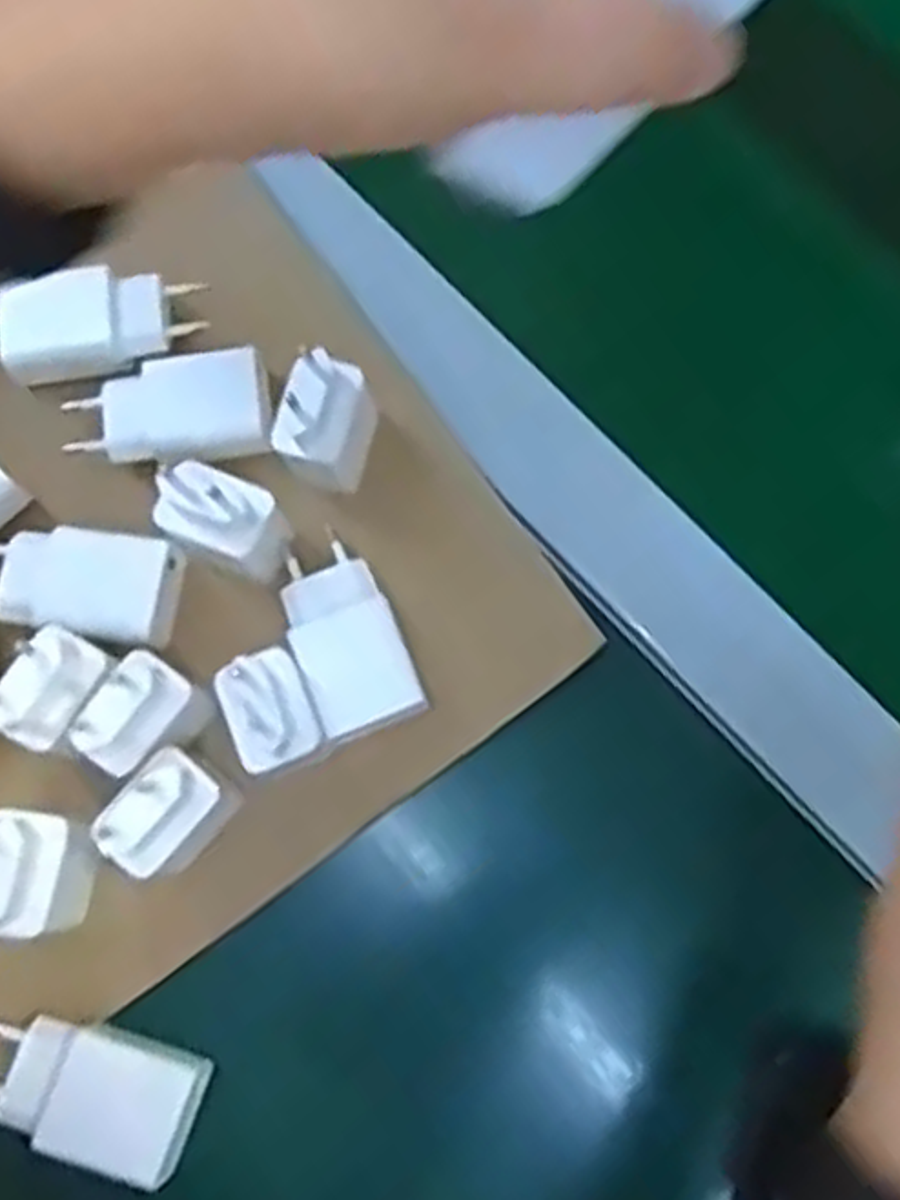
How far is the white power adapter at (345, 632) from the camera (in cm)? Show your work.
Endpoints: (334, 543), (404, 719)
Real size ≈ 7.3 cm
Apparent size = √((404 − 334)² + (719 − 543)²) = 189 px
Focal length ≈ 1210 px
Depth = focal length × real size ÷ apparent size = 1210 × 7.3 ÷ 189 = 46.7 cm
